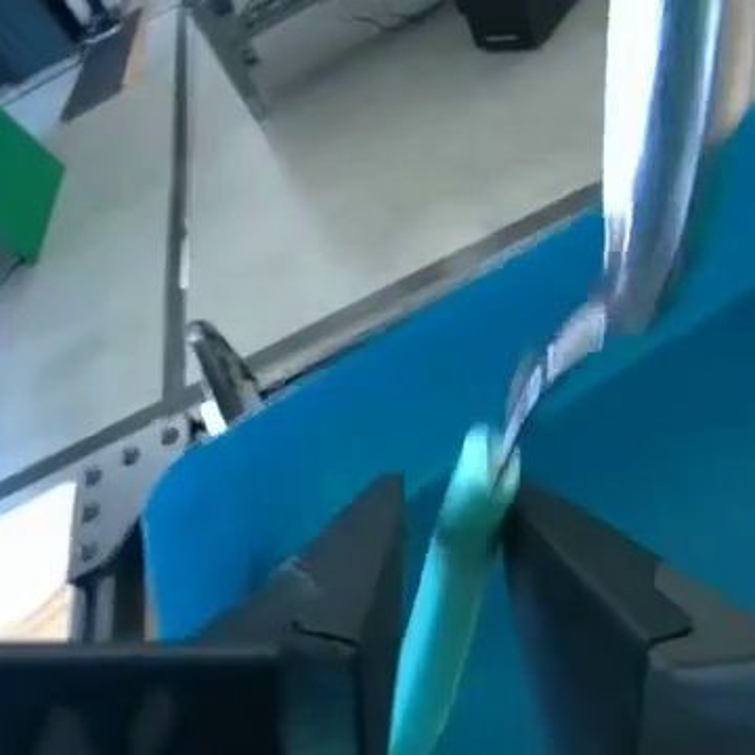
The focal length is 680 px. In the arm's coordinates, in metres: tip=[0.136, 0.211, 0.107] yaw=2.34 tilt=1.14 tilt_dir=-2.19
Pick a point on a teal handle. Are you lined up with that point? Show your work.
Teal handle: at (445, 598)
Going straight down, the gripper lands at: (454, 502)
Gap right in the picture: about -0.003 m
Gap up in the picture: about -0.015 m
Picture right, in the arm's axes = (cos(yaw), sin(yaw)) = (cos(2.34), sin(2.34)) = (-0.696, 0.718)
Picture up, in the arm's axes = (-sin(yaw), cos(yaw)) = (-0.718, -0.696)
Move = gap right * picture right + gap up * picture up = -0.003 * (-0.696, 0.718) + (-0.015) * (-0.718, -0.696) = (0.013, 0.008) m
New position = tip + move = (0.136, 0.211) + (0.013, 0.008) = (0.149, 0.219) m
Distance to move = sqrt(0.013^2 + 0.008^2) = 0.015 m
Lined up (within 0.02 m)? 0.015 < 0.02, so yes
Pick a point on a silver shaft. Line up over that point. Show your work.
Silver shaft: at (661, 145)
Going straight down, the gripper lands at: (454, 502)
Gap right in the picture: about 0.039 m
Gap up in the picture: about 0.012 m
Picture right, in the arm's axes = (cos(yaw), sin(yaw)) = (cos(2.34), sin(2.34)) = (-0.696, 0.718)
Picture up, in the arm's axes = (-sin(yaw), cos(yaw)) = (-0.718, -0.696)
Move = gap right * picture right + gap up * picture up = 0.039 * (-0.696, 0.718) + 0.012 * (-0.718, -0.696) = (-0.036, 0.020) m
New position = tip + move = (0.136, 0.211) + (-0.036, 0.020) = (0.100, 0.231) m
Distance to move = sqrt((-0.036)^2 + 0.020^2) = 0.041 m
Lined up already (within 0.02 m)? 0.041 >= 0.02, so no
